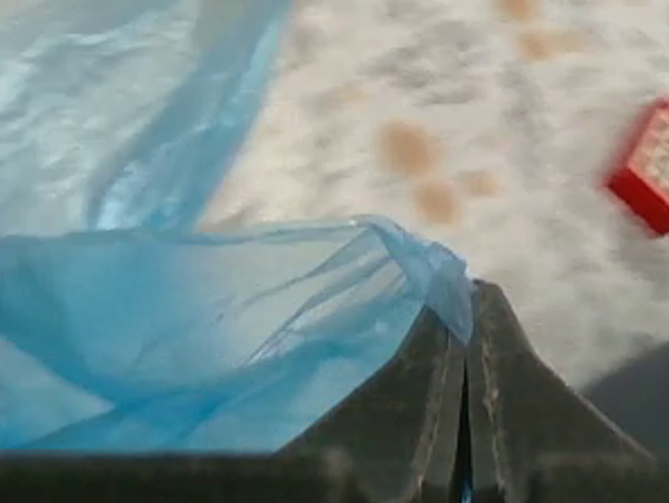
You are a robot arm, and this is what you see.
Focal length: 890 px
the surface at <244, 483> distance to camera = 3.5 cm
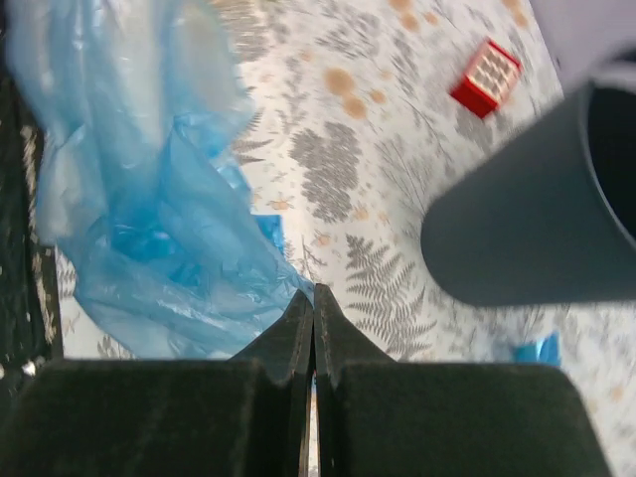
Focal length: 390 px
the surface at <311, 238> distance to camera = 44.0 cm
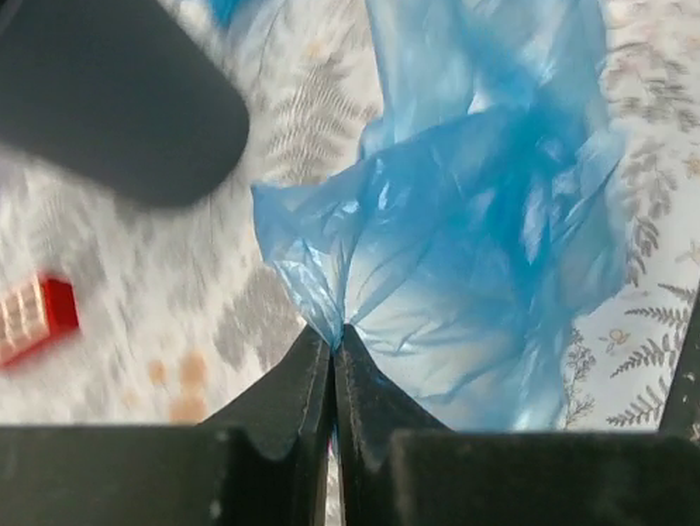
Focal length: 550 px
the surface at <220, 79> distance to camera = 49.0 cm
